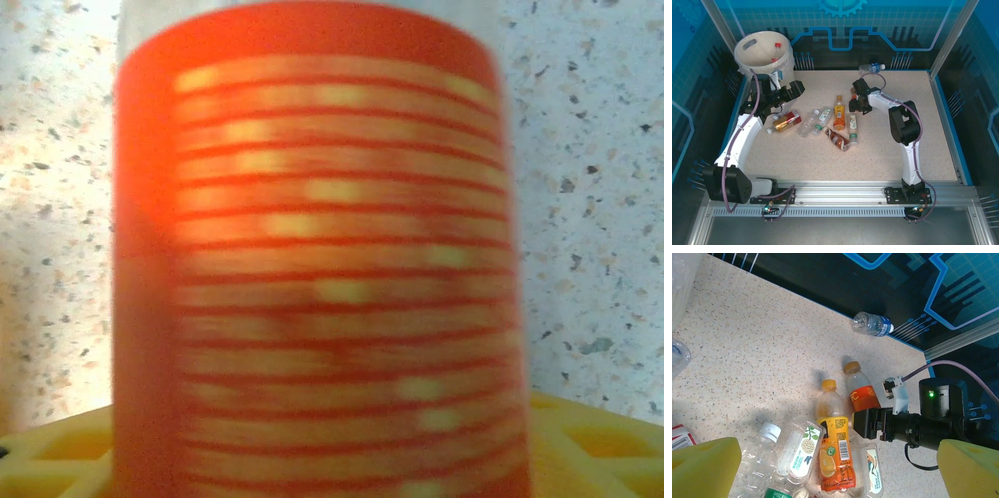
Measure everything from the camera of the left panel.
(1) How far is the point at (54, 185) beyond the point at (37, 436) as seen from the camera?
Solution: That's about 3.6 centimeters.
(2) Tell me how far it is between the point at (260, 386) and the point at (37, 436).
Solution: roughly 4.7 centimeters
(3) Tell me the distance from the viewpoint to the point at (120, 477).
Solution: Around 5.5 centimeters.
